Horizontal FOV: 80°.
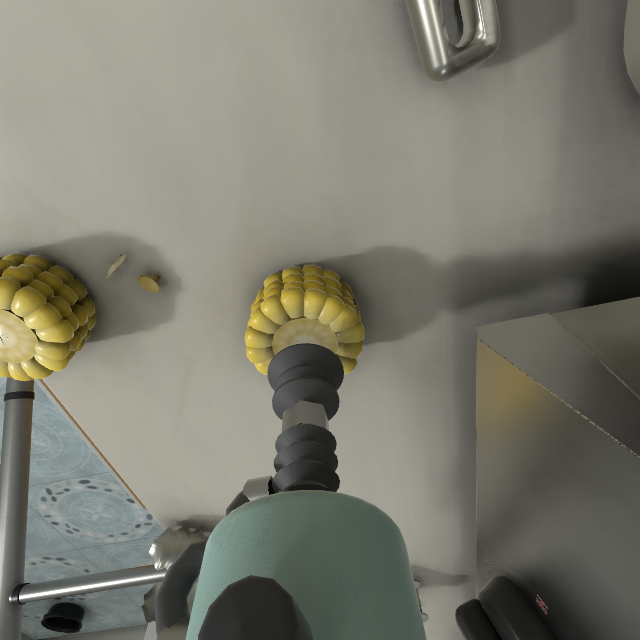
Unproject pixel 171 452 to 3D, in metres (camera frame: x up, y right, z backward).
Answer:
(-0.070, -0.078, -0.200)

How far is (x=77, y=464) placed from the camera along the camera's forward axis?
137.2cm

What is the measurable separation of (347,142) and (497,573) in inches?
7.70

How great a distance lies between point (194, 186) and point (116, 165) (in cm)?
2.5

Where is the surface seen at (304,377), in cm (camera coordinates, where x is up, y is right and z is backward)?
(-1.6, -0.4, -10.7)

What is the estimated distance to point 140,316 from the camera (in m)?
0.155

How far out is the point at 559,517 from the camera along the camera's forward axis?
0.367 feet

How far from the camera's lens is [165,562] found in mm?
215

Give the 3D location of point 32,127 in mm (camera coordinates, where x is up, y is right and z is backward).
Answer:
(60, -90, -118)

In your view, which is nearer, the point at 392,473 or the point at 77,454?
the point at 392,473

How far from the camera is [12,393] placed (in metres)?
0.859

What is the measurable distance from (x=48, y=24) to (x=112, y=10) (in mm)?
19

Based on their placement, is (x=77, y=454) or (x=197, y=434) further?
(x=77, y=454)

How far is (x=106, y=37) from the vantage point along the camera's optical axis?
107 millimetres

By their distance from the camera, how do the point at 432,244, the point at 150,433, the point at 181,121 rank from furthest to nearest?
the point at 150,433
the point at 432,244
the point at 181,121

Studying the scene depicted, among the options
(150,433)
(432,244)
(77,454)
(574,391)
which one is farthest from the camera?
(77,454)

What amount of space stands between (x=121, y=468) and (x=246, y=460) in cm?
6.8

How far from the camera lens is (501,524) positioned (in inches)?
5.96

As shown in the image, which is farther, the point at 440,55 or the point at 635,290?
the point at 635,290

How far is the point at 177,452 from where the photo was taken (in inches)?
7.86

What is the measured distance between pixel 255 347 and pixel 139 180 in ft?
0.225

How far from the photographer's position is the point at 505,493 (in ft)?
0.455

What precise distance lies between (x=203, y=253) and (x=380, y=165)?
0.233 feet
